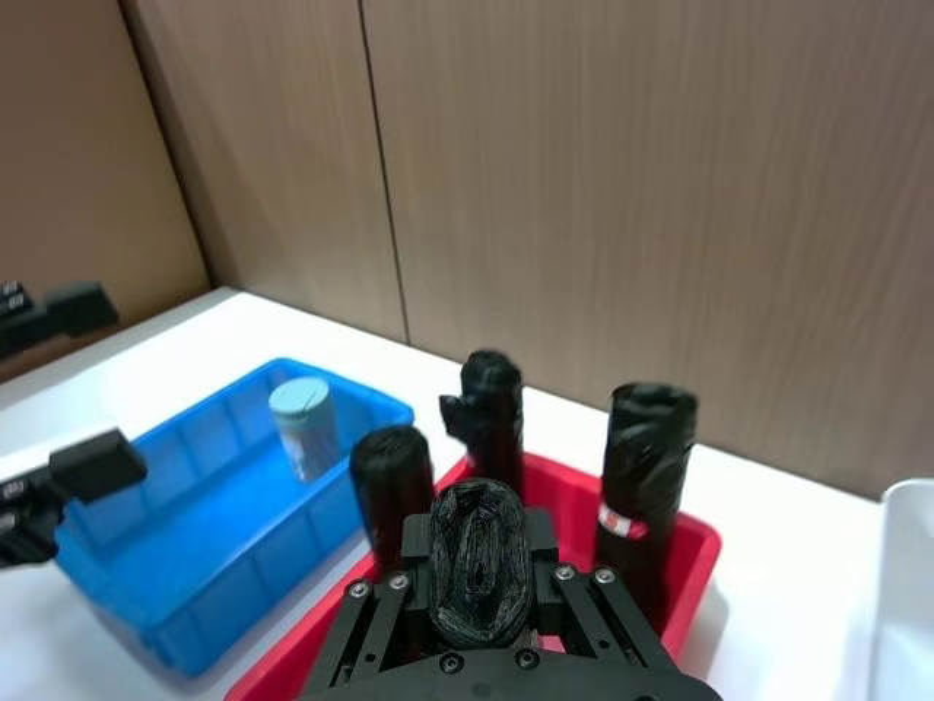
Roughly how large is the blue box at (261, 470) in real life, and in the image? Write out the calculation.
True size ≈ 23.6 cm
Edges: (107, 612), (356, 384)
Size in pixels = √((356 - 107)² + (612 - 384)²) = 338 px
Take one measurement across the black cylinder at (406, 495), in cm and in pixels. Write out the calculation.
True size ≈ 3.7 cm
Edges: (361, 508), (433, 488)
Size in pixels = √((433 - 361)² + (508 - 488)²) = 75 px
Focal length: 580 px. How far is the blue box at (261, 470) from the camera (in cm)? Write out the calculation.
Depth = focal length × true size / size in pixels = 580 × 23.6 / 338 = 40.5 cm
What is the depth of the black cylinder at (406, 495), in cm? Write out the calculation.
Depth = focal length × true size / size in pixels = 580 × 3.7 / 75 = 28.6 cm
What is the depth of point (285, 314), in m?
0.783
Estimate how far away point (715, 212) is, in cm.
41.1
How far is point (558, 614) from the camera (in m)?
0.134
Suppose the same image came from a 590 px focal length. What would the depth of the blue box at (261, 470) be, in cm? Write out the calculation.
Depth = focal length × true size / size in pixels = 590 × 23.6 / 338 = 41.2 cm
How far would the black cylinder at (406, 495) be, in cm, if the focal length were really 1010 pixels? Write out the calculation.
Depth = focal length × true size / size in pixels = 1010 × 3.7 / 75 = 49.8 cm
